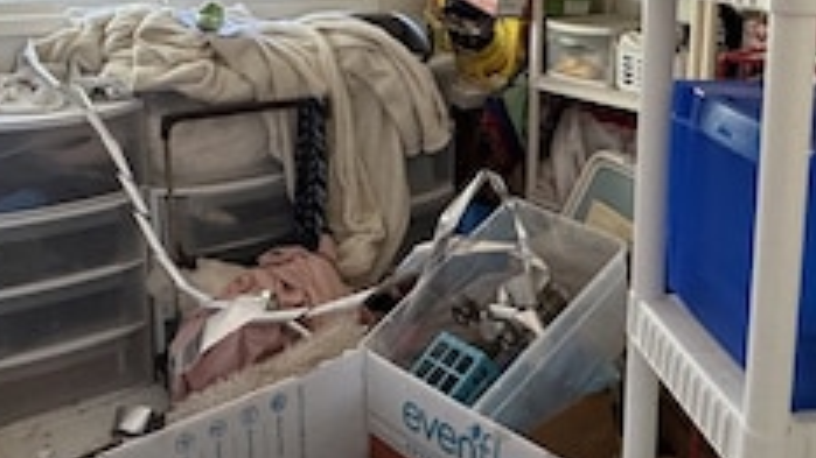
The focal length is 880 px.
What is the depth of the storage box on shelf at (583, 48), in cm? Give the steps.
Opposite edges: (544, 32), (624, 32)
Actual size ≈ 25.3 cm
Size in the image = 624 − 544 = 80 px
Depth = focal length × actual size ÷ size in the image = 880 × 25.3 ÷ 80 = 278.3 cm
